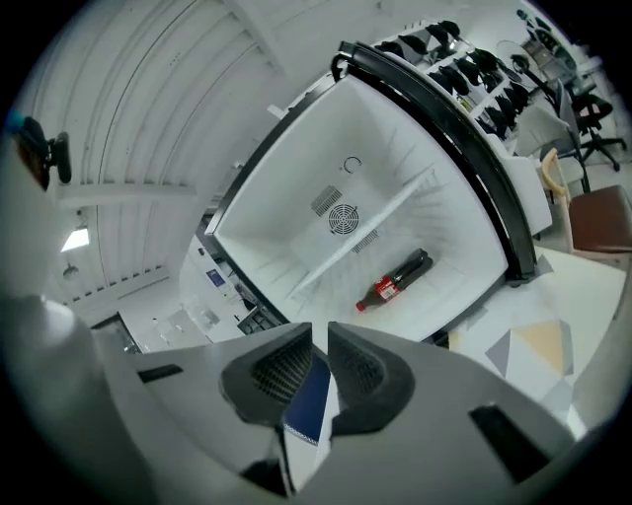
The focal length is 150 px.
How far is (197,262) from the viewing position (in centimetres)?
270.1

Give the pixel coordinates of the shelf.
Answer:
[370,233]

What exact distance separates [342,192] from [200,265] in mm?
3565

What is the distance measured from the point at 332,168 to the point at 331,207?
0.352 feet

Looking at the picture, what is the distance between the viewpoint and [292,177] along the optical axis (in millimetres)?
293

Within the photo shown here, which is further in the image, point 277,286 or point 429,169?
point 277,286

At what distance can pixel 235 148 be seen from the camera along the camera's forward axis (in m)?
1.457

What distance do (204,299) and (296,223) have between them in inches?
116.70

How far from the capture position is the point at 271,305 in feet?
0.866

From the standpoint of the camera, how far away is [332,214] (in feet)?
1.300

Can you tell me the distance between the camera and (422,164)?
7.81 inches

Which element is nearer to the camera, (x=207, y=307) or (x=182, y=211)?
(x=182, y=211)

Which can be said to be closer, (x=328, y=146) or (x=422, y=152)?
(x=422, y=152)

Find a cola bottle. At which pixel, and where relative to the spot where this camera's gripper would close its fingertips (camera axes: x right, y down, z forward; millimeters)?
[396,280], offset (203, 19, 246)

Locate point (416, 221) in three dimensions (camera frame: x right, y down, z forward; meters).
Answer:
(0.261, -0.083, 0.357)

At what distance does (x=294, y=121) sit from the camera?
7.18 inches

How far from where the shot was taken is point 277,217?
0.376 m

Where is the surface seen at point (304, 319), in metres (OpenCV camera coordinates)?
(-0.029, 0.133, 0.281)

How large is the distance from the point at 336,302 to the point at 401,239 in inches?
10.17
